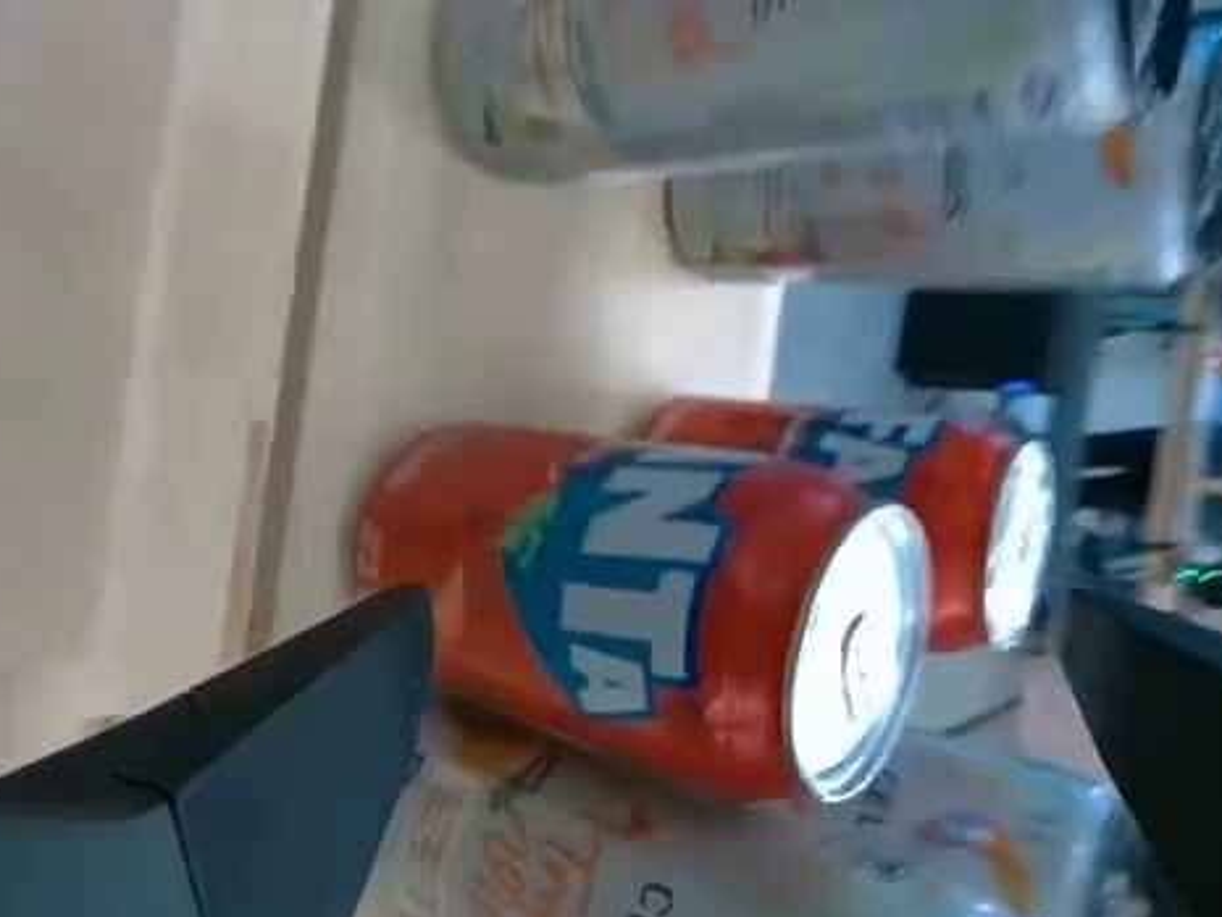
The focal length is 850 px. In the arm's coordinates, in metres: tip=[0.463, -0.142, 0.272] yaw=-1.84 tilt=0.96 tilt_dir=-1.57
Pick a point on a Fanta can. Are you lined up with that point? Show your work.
Fanta can: pixel (674, 618)
Going straight down, the gripper lands at: (29, 459)
Error right in the image ≈ 0.019 m
Error up in the image ≈ -0.011 m
Image right, in the arm's axes = (cos(yaw), sin(yaw)) = (cos(-1.84), sin(-1.84)) = (-0.266, -0.964)
Image up, in the arm's axes = (-sin(yaw), cos(yaw)) = (0.964, -0.266)
Move = error right · image right + error up · image up = 0.019 · (-0.266, -0.964) + (-0.011) · (0.964, -0.266) = (-0.016, -0.015) m
New position = tip + move = (0.463, -0.142) + (-0.016, -0.015) = (0.447, -0.157) m
Distance to move = √((-0.016)² + (-0.015)²) = 0.022 m
Lined up (within 0.02 m)? 0.022 ≥ 0.02, so no
